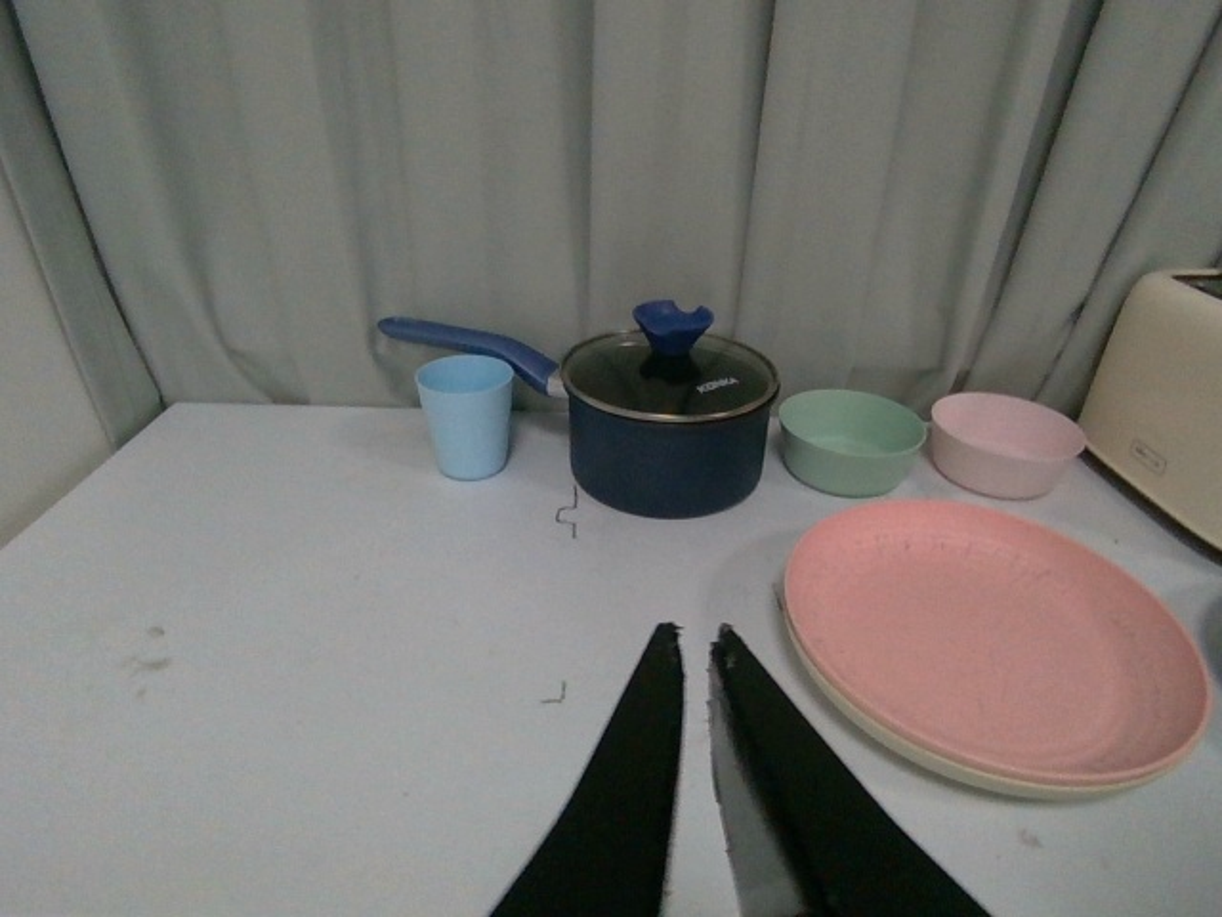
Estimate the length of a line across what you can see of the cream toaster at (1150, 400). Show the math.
Real span ≈ 18.1 cm
Edges: (1150, 274), (1150, 501)
Apparent span = 501 − 274 = 227 px
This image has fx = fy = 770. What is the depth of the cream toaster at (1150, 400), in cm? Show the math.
Depth = focal length × real span / apparent span = 770 × 18.1 / 227 = 61.4 cm
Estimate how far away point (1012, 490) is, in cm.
60.5
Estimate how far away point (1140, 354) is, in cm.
60.3
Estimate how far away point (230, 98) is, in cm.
55.3
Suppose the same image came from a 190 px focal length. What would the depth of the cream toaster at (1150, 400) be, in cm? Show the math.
Depth = focal length × real span / apparent span = 190 × 18.1 / 227 = 15.1 cm
